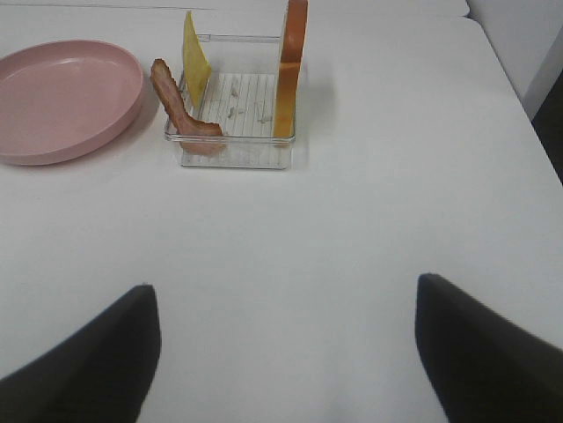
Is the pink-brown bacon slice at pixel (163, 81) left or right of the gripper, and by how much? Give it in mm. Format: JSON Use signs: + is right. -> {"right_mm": -110}
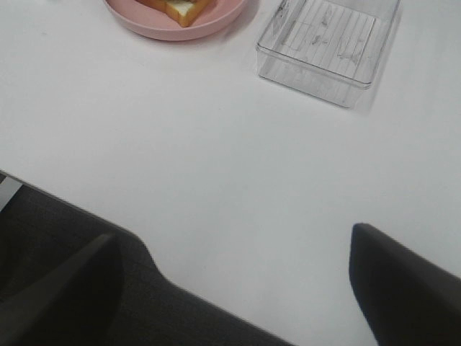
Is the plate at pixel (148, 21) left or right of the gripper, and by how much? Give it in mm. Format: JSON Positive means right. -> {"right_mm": -99}
